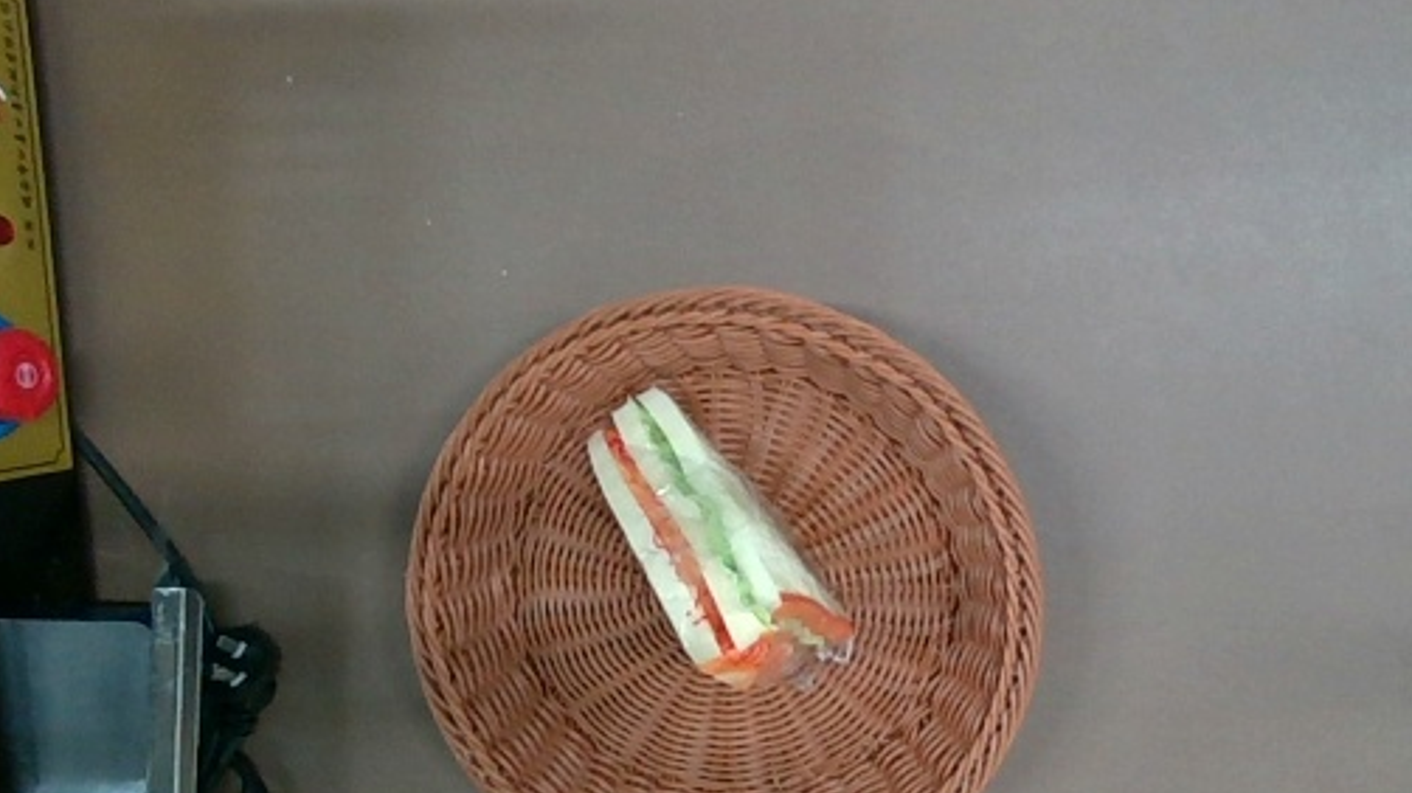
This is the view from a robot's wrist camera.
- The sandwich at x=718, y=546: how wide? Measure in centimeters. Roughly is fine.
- 6 centimeters
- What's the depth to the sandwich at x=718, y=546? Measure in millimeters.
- 445 millimeters
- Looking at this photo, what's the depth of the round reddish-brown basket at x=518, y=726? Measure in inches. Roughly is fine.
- 21 inches
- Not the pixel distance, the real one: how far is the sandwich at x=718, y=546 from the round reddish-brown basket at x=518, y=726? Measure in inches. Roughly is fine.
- 7 inches
